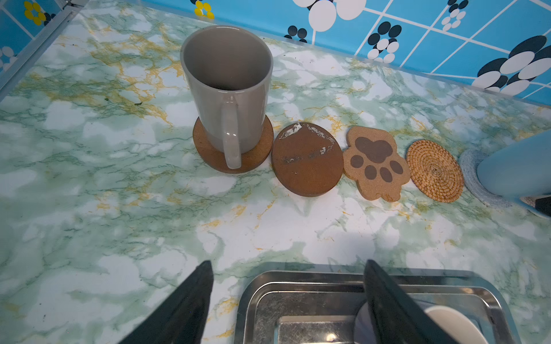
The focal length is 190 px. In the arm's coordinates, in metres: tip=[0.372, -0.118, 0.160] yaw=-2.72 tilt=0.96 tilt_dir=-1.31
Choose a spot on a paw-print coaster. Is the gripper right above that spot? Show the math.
Paw-print coaster: pixel (376, 166)
Where the gripper would land: (258, 268)
Offset right in the picture ≈ 0.176 m
Offset up in the picture ≈ 0.131 m
Picture right, in the arm's axes = (cos(yaw), sin(yaw)) = (cos(-2.72), sin(-2.72)) = (-0.912, -0.409)
Picture up, in the arm's axes = (-sin(yaw), cos(yaw)) = (0.409, -0.912)
Move = offset right · picture right + offset up · picture up = 0.176 · (-0.912, -0.409) + 0.131 · (0.409, -0.912) = (-0.107, -0.191) m
Target = tip + move = (0.372, -0.118) + (-0.107, -0.191) = (0.265, -0.309) m
Distance to move = √((-0.107)² + (-0.191)²) = 0.219 m
Lined up (within 0.02 m)? 0.219 ≥ 0.02, so no
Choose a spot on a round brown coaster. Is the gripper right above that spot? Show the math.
Round brown coaster: pixel (437, 175)
Where the gripper would land: (258, 268)
Offset right in the picture ≈ 0.291 m
Offset up in the picture ≈ 0.126 m
Picture right, in the arm's axes = (cos(yaw), sin(yaw)) = (cos(-2.72), sin(-2.72)) = (-0.912, -0.409)
Picture up, in the arm's axes = (-sin(yaw), cos(yaw)) = (0.409, -0.912)
Move = offset right · picture right + offset up · picture up = 0.291 · (-0.912, -0.409) + 0.126 · (0.409, -0.912) = (-0.214, -0.234) m
Target = tip + move = (0.372, -0.118) + (-0.214, -0.234) = (0.158, -0.352) m
Distance to move = √((-0.214)² + (-0.234)²) = 0.317 m
Lined up (within 0.02 m)? 0.317 ≥ 0.02, so no
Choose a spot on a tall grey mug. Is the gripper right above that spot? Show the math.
Tall grey mug: pixel (226, 61)
Where the gripper would land: (258, 268)
Offset right in the picture ≈ -0.054 m
Offset up in the picture ≈ 0.189 m
Picture right, in the arm's axes = (cos(yaw), sin(yaw)) = (cos(-2.72), sin(-2.72)) = (-0.912, -0.409)
Picture up, in the arm's axes = (-sin(yaw), cos(yaw)) = (0.409, -0.912)
Move = offset right · picture right + offset up · picture up = -0.054 · (-0.912, -0.409) + 0.189 · (0.409, -0.912) = (0.127, -0.150) m
Target = tip + move = (0.372, -0.118) + (0.127, -0.150) = (0.499, -0.268) m
Distance to move = √(0.127² + (-0.150)²) = 0.197 m
Lined up (within 0.02 m)? 0.197 ≥ 0.02, so no
